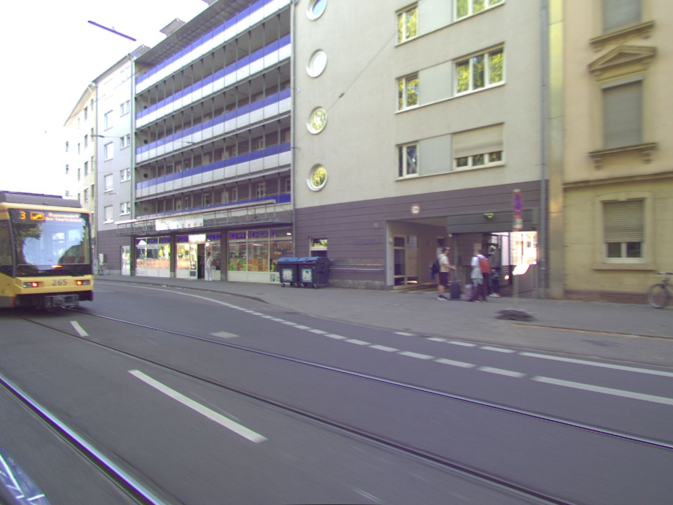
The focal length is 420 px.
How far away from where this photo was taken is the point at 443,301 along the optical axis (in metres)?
13.8

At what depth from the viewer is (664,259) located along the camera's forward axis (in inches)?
462

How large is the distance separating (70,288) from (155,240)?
2354 centimetres

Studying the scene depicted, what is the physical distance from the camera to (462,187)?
15.5 metres

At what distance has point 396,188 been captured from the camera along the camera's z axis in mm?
17426

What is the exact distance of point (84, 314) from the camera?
11373 mm

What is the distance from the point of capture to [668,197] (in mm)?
11690

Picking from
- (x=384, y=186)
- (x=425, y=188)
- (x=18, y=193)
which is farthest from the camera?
(x=384, y=186)

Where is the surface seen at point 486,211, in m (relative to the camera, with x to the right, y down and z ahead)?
(5.34, -1.40, 14.91)

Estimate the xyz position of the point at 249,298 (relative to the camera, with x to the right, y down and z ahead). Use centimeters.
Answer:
(-337, 174, 1629)

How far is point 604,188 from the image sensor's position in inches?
498

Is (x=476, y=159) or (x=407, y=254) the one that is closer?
(x=476, y=159)

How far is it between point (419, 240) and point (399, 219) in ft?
8.88

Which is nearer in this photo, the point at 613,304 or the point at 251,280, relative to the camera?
the point at 613,304

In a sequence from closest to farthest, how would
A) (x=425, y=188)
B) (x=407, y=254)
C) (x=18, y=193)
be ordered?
1. (x=18, y=193)
2. (x=425, y=188)
3. (x=407, y=254)

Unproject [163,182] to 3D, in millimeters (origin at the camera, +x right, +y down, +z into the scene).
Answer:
(-12735, -5032, 30902)

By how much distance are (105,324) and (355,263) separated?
1120cm

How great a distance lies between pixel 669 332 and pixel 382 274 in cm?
1097

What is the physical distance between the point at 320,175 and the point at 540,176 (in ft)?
39.4

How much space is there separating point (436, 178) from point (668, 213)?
7.26 meters

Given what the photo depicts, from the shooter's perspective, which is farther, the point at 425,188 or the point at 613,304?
the point at 425,188

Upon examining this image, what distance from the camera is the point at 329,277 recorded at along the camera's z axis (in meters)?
19.9

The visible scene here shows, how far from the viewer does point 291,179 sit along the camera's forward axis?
21.7m
